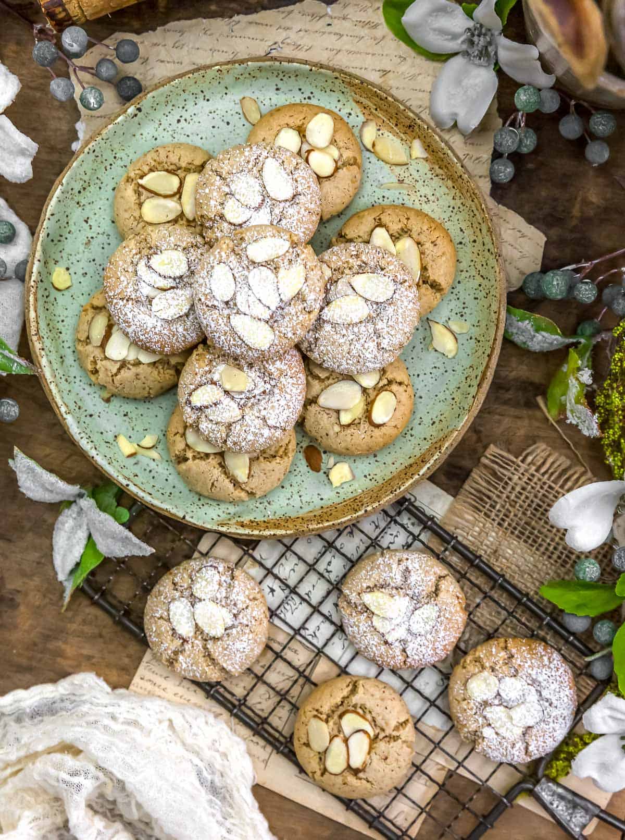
Tell me the distance between the stack of cookies at x=264, y=302 and the cookie with cracked top at x=354, y=737. (Unit: centimetres) A rough figure will do. Number only.

24

the green speckled ceramic plate further than 32 cm from cam

Yes.

Give the depth of the white flower petal at x=461, y=94 relative to the camera. (Unit: centimetres) A rough figure will do. Number only.

61

